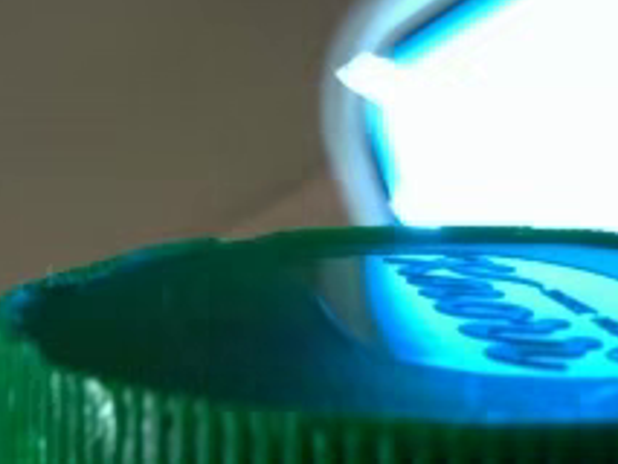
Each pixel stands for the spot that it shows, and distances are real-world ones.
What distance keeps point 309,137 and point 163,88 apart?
0.051 meters

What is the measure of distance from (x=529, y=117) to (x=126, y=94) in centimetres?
16.0

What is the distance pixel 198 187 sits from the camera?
32.8 cm

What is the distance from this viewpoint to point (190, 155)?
30.7cm

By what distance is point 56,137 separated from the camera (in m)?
0.292

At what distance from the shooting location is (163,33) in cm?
24.4

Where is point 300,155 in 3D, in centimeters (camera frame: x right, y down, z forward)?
(-0.2, -2.5, 31.0)

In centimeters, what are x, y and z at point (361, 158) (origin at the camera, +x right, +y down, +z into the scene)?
(0.9, -1.3, 16.2)

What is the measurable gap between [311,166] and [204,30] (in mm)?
83

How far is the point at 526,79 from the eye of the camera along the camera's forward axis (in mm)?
136

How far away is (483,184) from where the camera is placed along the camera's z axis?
0.469ft

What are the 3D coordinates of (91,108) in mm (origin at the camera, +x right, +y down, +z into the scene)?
(-59, -34, 278)

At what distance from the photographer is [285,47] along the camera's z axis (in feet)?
0.827

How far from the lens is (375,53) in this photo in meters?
0.160

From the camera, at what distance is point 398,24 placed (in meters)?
0.156
